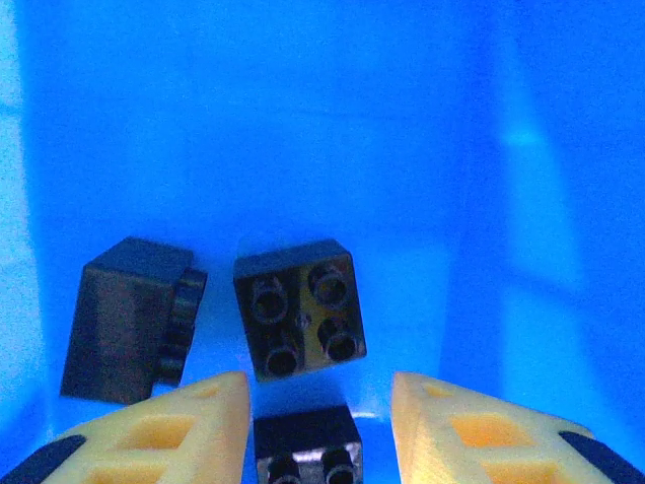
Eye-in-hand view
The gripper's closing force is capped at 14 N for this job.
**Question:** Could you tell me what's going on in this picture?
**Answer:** Two pale yellow gripper fingers reach in from the bottom edge toward three black toy building blocks resting on a bright blue surface.

**Question:** Estimate the distance between the camera and the blue tray at [485, 150]. Answer in m.
**Answer:** 0.120

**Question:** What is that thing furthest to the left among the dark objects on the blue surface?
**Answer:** A black toy building block on its side

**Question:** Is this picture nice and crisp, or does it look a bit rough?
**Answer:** It looks a bit rough, with visible grain and soft detail.

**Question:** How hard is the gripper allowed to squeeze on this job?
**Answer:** It may squeeze with up to 14 N of force.

